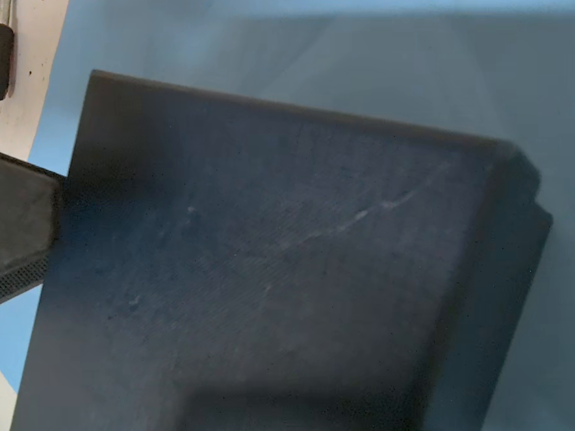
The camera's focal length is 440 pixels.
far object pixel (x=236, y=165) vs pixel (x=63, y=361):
pixel (x=63, y=361)
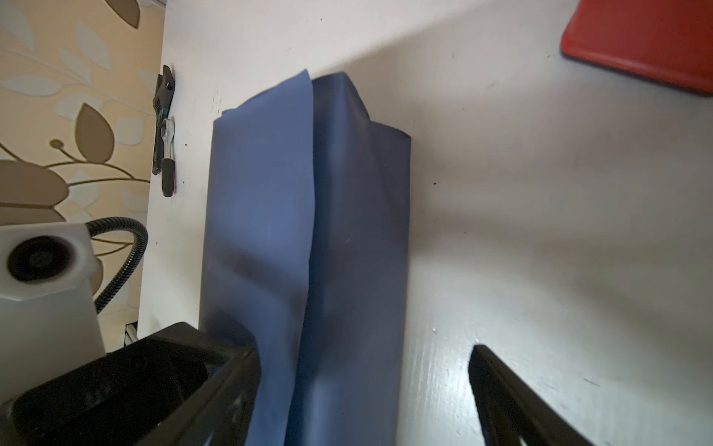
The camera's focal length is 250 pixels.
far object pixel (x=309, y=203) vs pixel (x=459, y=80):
pixel (x=459, y=80)
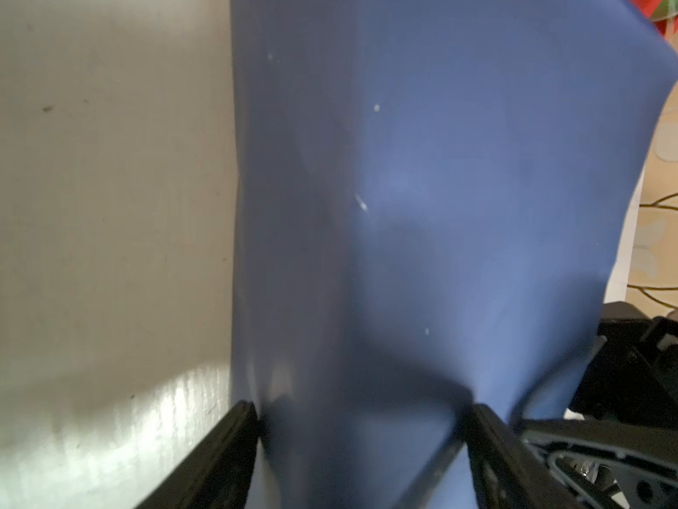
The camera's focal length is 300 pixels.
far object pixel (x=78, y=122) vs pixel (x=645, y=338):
pixel (x=645, y=338)
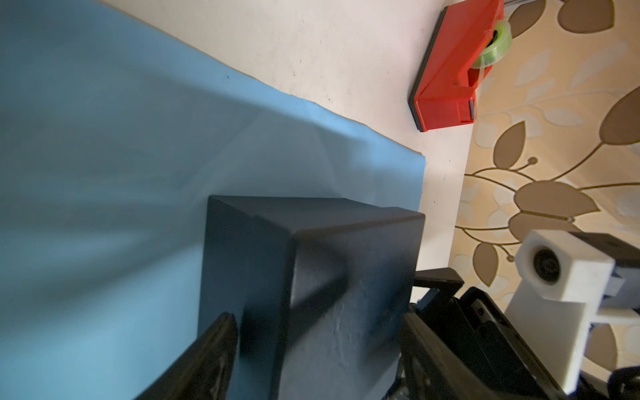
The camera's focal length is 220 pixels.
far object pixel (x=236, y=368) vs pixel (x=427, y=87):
pixel (x=427, y=87)
